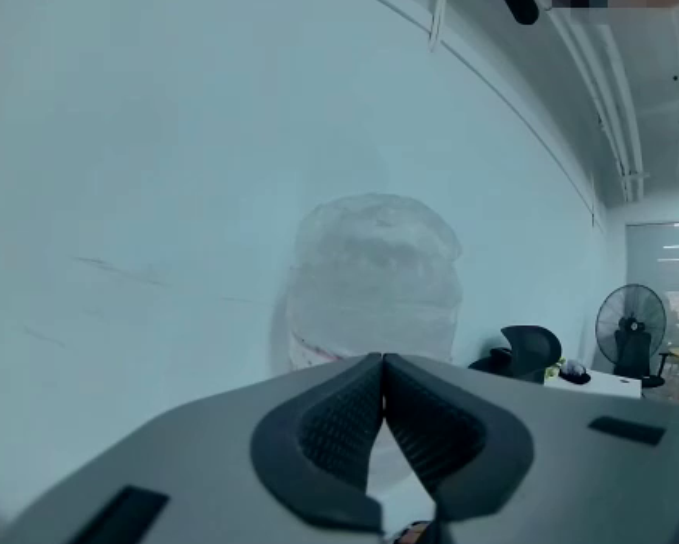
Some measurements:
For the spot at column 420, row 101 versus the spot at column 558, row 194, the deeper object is the spot at column 558, row 194.
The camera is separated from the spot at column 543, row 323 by 995 mm.
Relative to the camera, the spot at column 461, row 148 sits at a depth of 632 mm.
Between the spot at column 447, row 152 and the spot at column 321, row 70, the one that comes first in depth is the spot at column 321, row 70.
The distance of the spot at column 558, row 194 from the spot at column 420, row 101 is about 1253 mm.
